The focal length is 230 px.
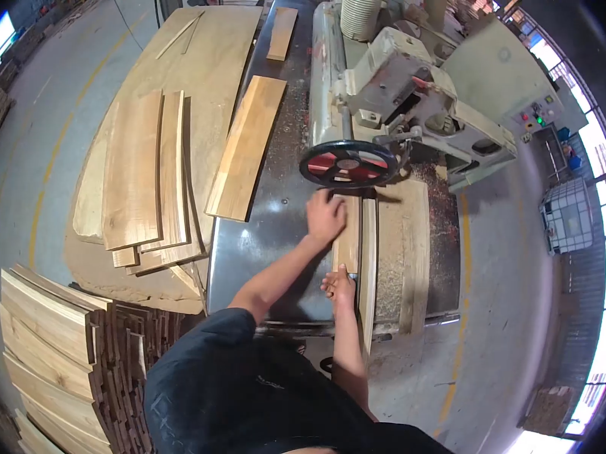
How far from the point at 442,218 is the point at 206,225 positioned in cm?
83.2

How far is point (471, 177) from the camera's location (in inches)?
34.06

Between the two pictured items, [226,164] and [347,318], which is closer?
[347,318]

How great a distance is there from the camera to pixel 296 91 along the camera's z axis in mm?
740

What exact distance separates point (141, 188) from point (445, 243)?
1028 mm

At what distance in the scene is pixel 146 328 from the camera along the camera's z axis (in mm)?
612

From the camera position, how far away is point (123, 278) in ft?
1.743

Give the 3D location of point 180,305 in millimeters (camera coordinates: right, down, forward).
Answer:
(-352, 226, 576)

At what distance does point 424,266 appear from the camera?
27.55 inches

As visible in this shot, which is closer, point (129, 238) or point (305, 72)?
point (129, 238)

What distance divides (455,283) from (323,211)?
623 millimetres

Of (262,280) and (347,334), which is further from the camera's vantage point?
(347,334)

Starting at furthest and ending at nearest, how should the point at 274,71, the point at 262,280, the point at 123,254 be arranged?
the point at 274,71 → the point at 123,254 → the point at 262,280

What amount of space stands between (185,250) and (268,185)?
29.6 cm

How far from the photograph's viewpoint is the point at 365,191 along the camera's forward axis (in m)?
0.693

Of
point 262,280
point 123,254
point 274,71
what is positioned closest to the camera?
point 262,280

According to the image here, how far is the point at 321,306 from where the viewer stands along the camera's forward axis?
62.1 cm

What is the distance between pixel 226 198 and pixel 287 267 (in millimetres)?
265

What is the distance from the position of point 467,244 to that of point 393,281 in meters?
1.926

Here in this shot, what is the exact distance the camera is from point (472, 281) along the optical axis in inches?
76.87

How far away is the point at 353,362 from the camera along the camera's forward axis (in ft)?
1.459

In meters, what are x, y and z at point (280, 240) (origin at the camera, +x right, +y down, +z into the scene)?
(-0.061, 0.037, 0.639)

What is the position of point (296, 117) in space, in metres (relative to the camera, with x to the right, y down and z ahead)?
(-0.020, -0.367, 0.719)
